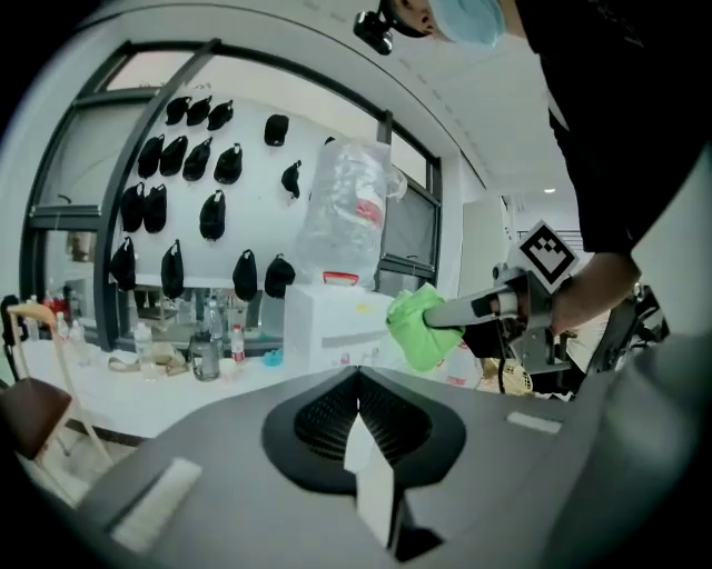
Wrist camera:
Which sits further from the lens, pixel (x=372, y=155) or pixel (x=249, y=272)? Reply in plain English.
The more distant is pixel (x=249, y=272).
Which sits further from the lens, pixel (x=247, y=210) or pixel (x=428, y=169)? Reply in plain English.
The more distant is pixel (x=428, y=169).
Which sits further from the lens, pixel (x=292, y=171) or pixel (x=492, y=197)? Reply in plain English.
The more distant is pixel (x=492, y=197).
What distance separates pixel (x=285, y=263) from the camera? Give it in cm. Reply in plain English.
Roughly 88.8 centimeters from the viewpoint.
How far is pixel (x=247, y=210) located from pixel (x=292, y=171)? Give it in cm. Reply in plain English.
About 35.3 centimeters apart.
